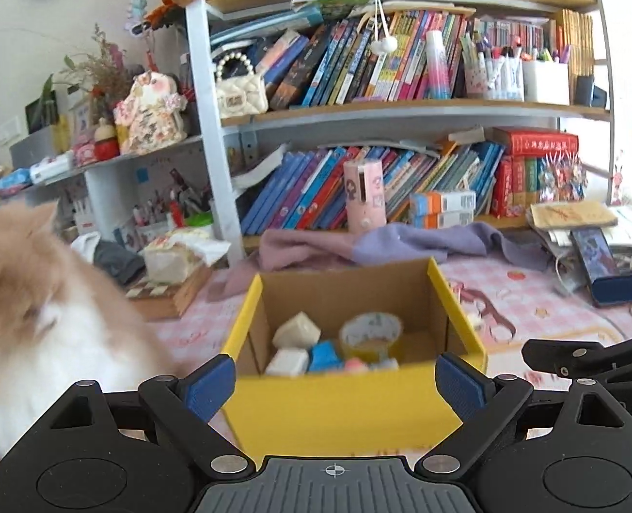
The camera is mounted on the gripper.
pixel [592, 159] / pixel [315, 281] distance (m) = 0.95
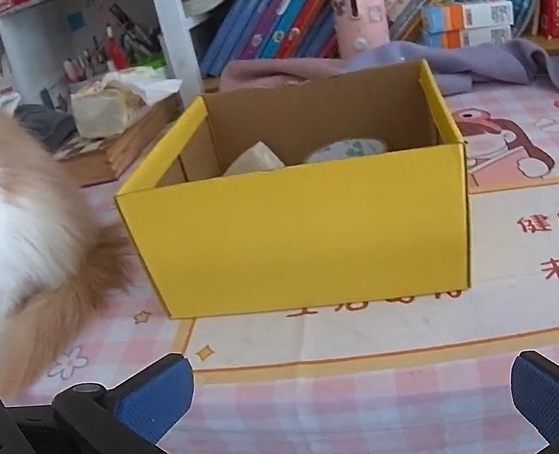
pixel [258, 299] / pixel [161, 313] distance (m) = 0.10
